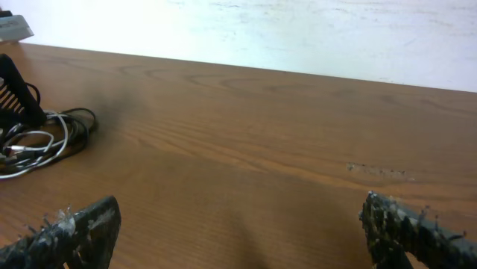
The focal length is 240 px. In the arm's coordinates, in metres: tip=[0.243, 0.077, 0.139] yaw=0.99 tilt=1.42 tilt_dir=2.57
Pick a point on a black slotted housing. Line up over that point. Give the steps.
Black slotted housing: at (17, 113)
Where the gripper would land: below the picture
Offset right in the picture ~ -0.240 m
Offset up in the picture ~ 0.167 m
Picture right, in the arm's axes = (cos(yaw), sin(yaw)) = (cos(0.99), sin(0.99)) = (0.549, 0.836)
Picture up, in the arm's axes = (-sin(yaw), cos(yaw)) = (-0.836, 0.549)
Move = offset right * picture right + offset up * picture up = -0.240 * (0.549, 0.836) + 0.167 * (-0.836, 0.549) = (-0.271, -0.109) m
New position = tip + move = (0.243, 0.077) + (-0.271, -0.109) = (-0.028, -0.032) m
Length of the move = sqrt((-0.271)**2 + (-0.109)**2) = 0.292 m
Lined up already (within 0.02 m)? 0.292 >= 0.02, so no
